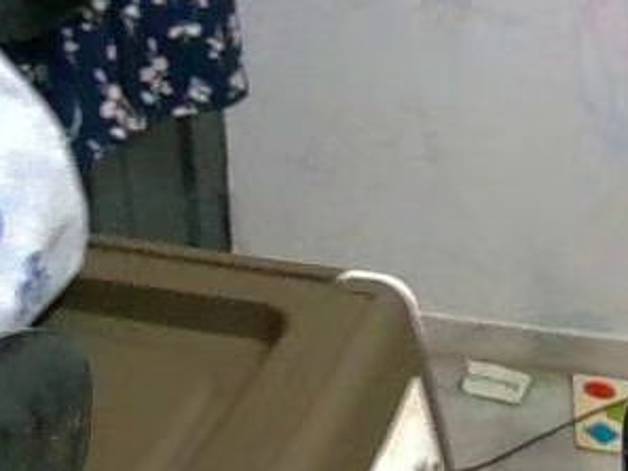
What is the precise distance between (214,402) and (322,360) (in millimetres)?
39

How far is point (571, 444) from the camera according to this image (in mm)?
1279

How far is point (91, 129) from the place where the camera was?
0.914 meters

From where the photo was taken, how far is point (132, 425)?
0.277m

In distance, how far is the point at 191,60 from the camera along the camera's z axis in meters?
1.076

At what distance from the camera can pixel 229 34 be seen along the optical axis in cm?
111.2

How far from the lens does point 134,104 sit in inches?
39.72

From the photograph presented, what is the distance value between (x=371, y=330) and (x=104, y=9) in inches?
28.69

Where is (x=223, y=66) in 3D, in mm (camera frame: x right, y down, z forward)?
(-115, -210, 1111)

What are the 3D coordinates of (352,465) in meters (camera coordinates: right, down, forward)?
(0.012, 0.072, 0.261)

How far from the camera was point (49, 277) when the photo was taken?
0.307m

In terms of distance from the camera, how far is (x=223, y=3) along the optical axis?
1.096 meters

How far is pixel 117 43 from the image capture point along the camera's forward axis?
3.205 feet

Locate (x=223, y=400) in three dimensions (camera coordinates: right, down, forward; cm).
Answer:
(-3.1, 5.6, 28.8)
